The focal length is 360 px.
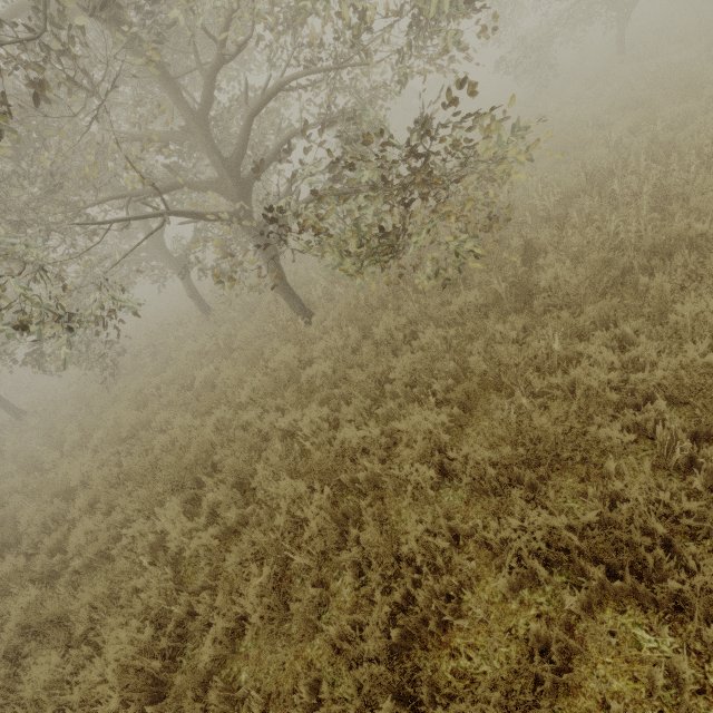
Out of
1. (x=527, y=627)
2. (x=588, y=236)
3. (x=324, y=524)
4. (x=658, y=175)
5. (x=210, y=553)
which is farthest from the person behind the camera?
(x=658, y=175)

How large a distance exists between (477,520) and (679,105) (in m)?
10.2

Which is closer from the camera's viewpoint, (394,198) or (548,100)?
(394,198)

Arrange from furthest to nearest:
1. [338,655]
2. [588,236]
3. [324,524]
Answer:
[588,236]
[324,524]
[338,655]

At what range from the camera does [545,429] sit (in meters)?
3.18

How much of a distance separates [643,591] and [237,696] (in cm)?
347

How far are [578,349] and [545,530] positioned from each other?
2.12 m

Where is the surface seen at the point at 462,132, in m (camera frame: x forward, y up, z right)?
(4.60, 2.90, 1.37)

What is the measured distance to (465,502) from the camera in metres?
3.64

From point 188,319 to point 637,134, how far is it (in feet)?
47.7

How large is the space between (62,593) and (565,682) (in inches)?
246

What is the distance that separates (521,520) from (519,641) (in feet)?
2.73

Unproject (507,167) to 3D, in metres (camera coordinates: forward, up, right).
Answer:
(4.51, 2.39, 1.91)

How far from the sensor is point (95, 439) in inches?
352

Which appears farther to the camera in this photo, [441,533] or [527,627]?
[441,533]

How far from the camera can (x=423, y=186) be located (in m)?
4.59

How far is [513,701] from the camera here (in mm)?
2252

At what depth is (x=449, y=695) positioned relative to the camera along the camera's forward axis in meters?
2.59

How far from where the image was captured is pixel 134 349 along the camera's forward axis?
15102 millimetres

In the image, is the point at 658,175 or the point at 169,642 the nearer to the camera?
the point at 169,642

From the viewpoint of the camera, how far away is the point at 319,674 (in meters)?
2.96

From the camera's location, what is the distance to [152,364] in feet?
38.6

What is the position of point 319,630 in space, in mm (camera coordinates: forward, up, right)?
(3369, -2585, -353)
